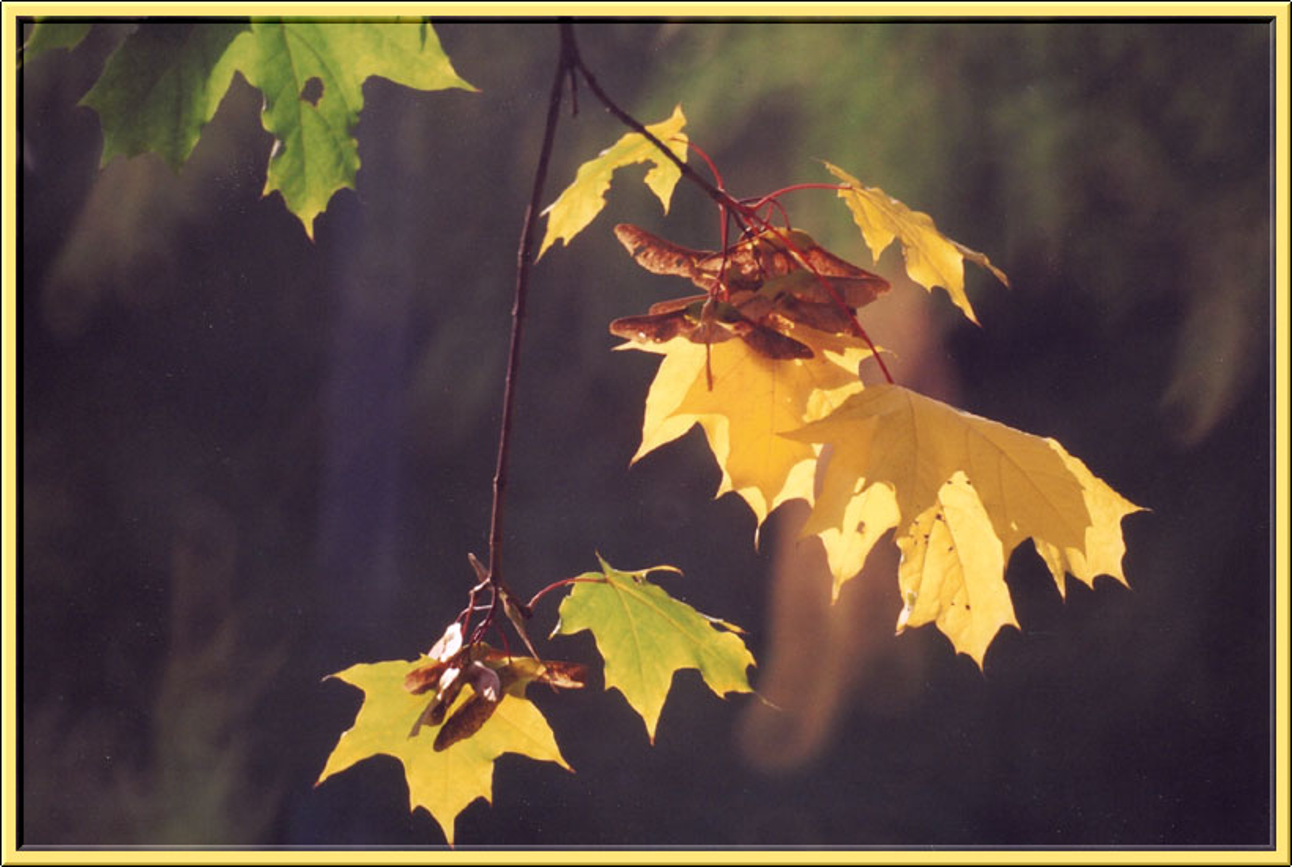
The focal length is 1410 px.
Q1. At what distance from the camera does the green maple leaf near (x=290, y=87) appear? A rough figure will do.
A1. 44 centimetres

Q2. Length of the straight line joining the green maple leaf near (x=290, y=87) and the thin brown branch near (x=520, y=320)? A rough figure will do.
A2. 11 centimetres

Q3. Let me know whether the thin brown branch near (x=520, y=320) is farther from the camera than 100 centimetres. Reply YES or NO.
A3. NO

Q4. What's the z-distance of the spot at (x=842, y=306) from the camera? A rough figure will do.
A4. 40 centimetres

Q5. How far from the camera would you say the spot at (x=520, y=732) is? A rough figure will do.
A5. 47 centimetres

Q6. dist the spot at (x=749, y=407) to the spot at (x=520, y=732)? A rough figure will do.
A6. 14 centimetres

